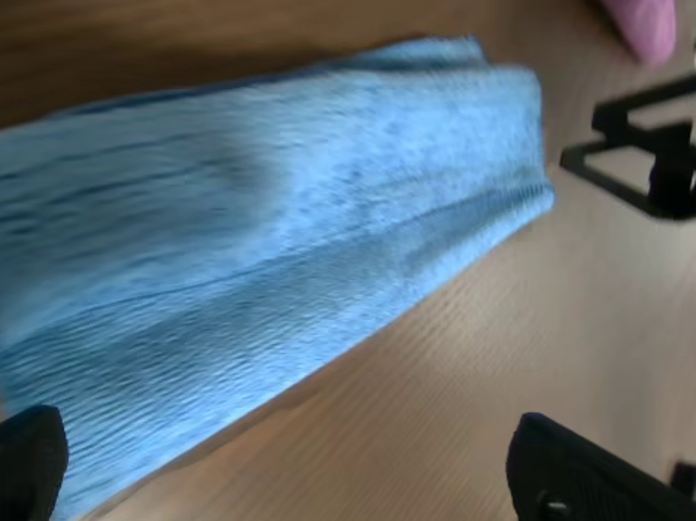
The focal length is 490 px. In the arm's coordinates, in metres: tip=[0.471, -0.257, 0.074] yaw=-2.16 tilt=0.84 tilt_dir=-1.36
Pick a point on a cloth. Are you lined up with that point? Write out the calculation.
Cloth: at (185, 234)
Going straight down, the gripper lands at: (158, 394)
Offset right in the picture: about 0.004 m
Offset up in the picture: about 0.046 m
Picture right, in the arm's axes = (cos(yaw), sin(yaw)) = (cos(-2.16), sin(-2.16)) = (-0.556, -0.831)
Picture up, in the arm's axes = (-sin(yaw), cos(yaw)) = (0.831, -0.556)
Move = offset right * picture right + offset up * picture up = 0.004 * (-0.556, -0.831) + 0.046 * (0.831, -0.556) = (0.036, -0.029) m
New position = tip + move = (0.471, -0.257) + (0.036, -0.029) = (0.507, -0.286) m
Length of the move = sqrt(0.036^2 + (-0.029)^2) = 0.046 m
Lined up (within 0.02 m)? 0.046 >= 0.02, so no
